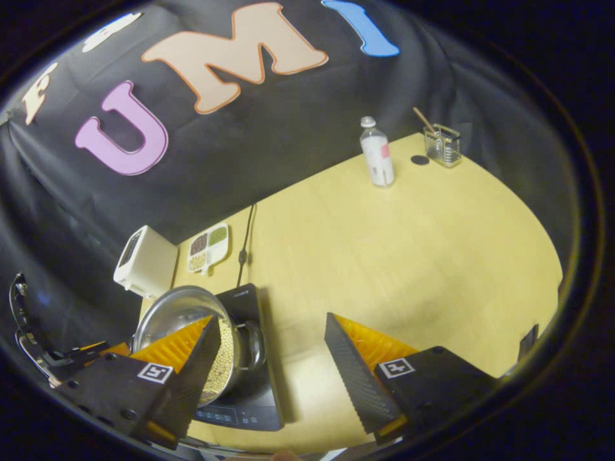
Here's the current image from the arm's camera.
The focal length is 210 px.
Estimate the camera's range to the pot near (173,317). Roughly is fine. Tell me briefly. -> Estimated at 0.29 m.
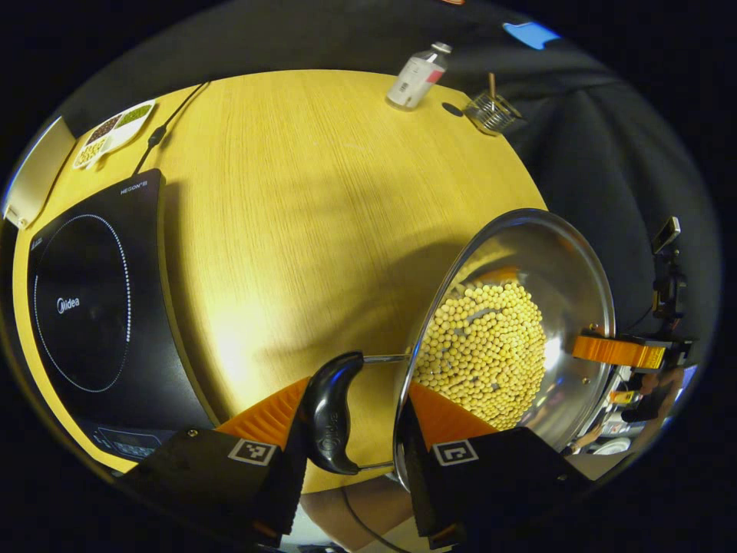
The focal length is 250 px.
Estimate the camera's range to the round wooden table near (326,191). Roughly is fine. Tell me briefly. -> Estimated at 0.18 m.
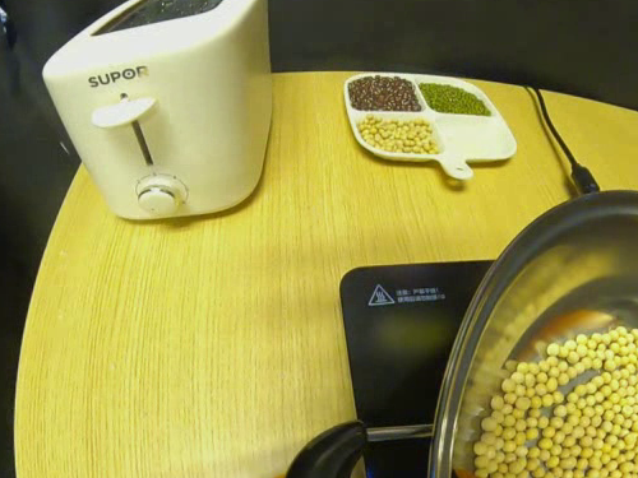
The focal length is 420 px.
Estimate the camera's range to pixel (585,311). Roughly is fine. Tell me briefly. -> Estimated at 0.17 m.
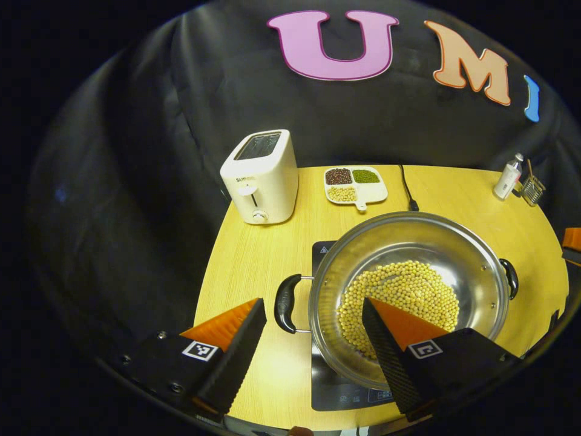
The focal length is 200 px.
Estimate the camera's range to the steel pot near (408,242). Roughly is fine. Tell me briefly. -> Estimated at 0.24 m.
